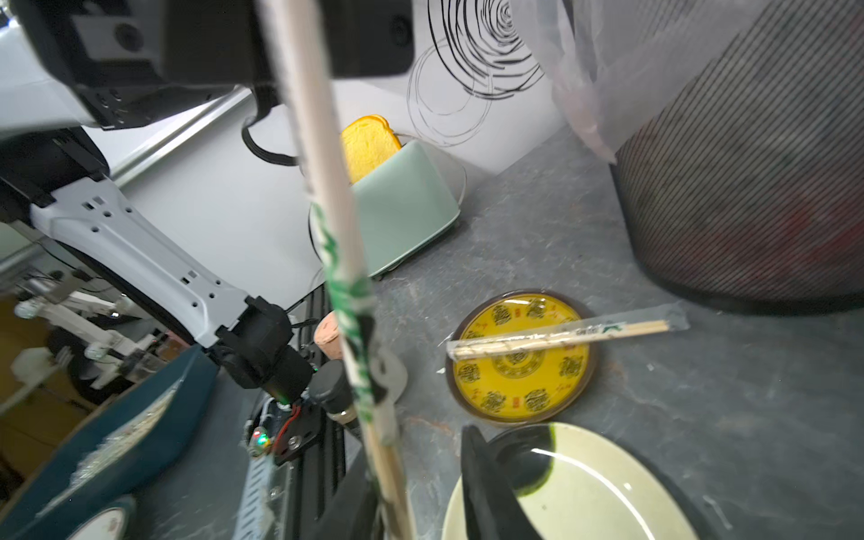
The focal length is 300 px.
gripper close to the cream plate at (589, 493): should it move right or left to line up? right
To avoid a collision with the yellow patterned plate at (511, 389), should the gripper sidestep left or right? left
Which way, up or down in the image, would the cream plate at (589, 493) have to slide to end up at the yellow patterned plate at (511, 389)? up
